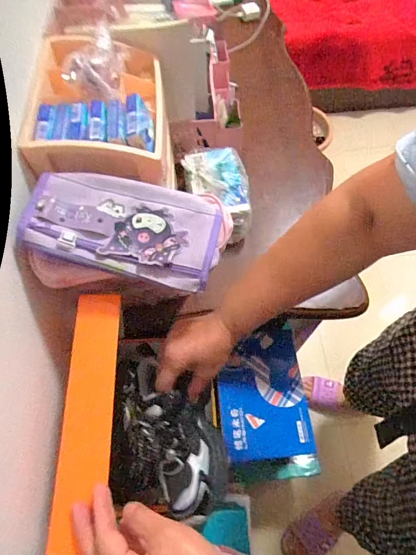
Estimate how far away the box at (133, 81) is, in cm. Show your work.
Edges: (17, 139), (170, 138)
Physical span ≈ 21.0 cm
Span in pixels = √((170 - 17)² + (139 - 138)²) = 153 px
Focal length ≈ 340 px
Distance = focal length × physical span / span in pixels = 340 × 21.0 / 153 = 46.7 cm
